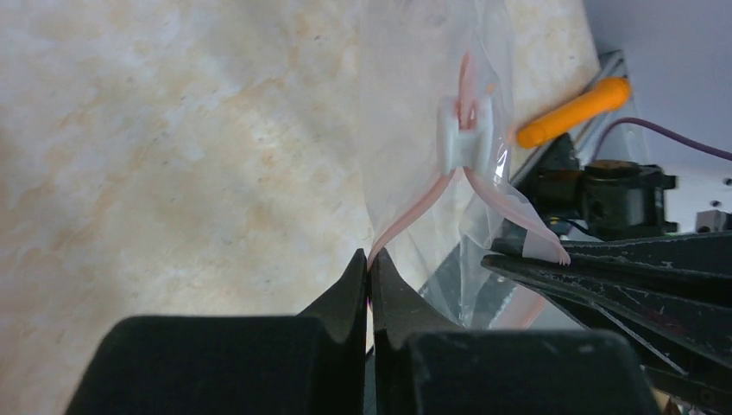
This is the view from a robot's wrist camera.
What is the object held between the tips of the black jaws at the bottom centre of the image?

It is a clear plastic bag with a pale pink strip along its opening.

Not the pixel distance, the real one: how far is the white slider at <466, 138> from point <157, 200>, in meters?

0.224

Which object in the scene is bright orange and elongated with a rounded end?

It appears to be an orange handle, such as that of a hand tool.

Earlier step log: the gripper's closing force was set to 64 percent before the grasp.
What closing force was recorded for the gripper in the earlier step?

The recorded closing force was 64 percent.

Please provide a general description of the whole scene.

Black gripper jaws hold the edge of a clear, pink-trimmed plastic bag above a beige, mottled surface. At the right, another dark implement touches the bag, with an orange handle-like object and dark mechanical equipment behind it. The far right background is grey and blurred.

